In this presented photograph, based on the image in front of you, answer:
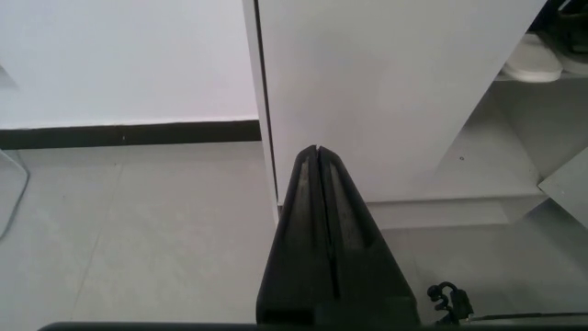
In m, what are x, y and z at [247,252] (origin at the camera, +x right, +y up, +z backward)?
(-0.089, -0.164, -0.608)

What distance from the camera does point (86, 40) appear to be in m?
0.54

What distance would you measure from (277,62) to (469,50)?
7.47 inches

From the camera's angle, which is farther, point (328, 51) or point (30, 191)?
point (30, 191)

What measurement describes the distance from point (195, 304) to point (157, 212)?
217 mm

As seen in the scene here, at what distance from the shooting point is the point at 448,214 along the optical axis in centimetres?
63.9

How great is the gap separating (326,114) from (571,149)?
42.2cm

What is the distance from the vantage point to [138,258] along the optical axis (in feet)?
1.97

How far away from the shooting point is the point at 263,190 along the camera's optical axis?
68.1 centimetres

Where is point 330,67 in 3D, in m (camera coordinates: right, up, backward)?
(0.039, 0.103, -0.300)

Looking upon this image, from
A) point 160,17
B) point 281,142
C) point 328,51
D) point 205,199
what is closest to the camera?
point 328,51

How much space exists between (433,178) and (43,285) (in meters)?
0.76

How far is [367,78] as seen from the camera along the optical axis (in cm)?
31.3

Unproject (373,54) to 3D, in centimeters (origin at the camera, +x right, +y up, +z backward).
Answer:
(8.0, 11.3, -29.1)

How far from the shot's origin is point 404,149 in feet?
1.36

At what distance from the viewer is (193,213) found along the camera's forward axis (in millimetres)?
652

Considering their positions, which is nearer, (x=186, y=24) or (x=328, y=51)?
(x=328, y=51)

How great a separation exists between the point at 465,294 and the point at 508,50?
1.459 ft

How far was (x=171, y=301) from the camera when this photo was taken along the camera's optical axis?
558mm

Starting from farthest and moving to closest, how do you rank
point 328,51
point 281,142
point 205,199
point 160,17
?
point 205,199, point 160,17, point 281,142, point 328,51

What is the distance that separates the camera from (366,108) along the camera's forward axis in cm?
34.7

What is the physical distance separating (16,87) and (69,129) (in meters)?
0.12
